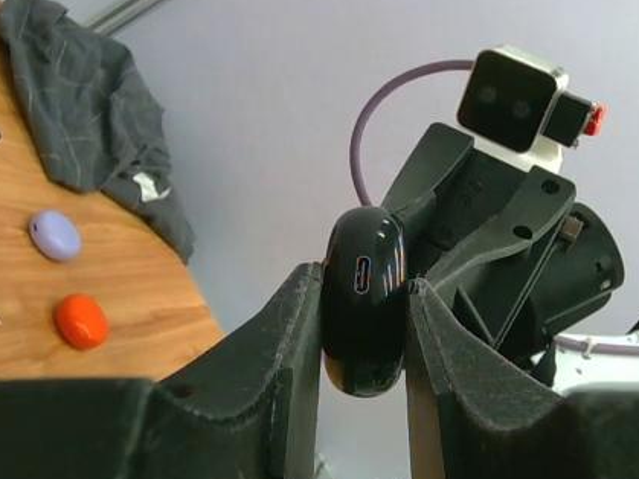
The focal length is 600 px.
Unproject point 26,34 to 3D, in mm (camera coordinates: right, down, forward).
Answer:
(-326, -229, 677)

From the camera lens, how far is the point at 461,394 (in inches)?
3.01

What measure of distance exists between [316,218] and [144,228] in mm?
246

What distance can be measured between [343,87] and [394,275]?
78.2cm

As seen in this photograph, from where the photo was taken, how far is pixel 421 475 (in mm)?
100

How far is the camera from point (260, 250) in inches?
35.53

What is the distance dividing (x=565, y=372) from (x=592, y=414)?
0.401 m

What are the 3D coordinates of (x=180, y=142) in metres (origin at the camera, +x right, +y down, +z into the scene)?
(-0.211, -0.149, 0.927)

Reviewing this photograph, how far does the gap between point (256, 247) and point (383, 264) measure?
30.42 inches

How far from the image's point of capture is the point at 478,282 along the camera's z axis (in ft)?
0.740

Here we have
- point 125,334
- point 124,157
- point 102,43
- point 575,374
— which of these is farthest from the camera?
point 102,43

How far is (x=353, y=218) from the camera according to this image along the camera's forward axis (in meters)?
0.147

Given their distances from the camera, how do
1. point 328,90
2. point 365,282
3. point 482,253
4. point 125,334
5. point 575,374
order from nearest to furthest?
point 365,282, point 482,253, point 575,374, point 125,334, point 328,90

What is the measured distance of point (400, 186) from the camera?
232mm

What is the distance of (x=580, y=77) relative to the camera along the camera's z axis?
813mm

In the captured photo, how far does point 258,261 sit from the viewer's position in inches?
35.52

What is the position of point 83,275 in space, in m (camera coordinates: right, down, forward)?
(-0.223, 0.033, 0.585)

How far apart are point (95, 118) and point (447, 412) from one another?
0.747 m

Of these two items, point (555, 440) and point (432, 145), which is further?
point (432, 145)

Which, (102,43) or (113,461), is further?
(102,43)

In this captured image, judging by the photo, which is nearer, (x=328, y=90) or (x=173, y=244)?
(x=173, y=244)

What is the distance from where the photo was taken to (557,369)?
1.298ft

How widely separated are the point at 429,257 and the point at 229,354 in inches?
6.65
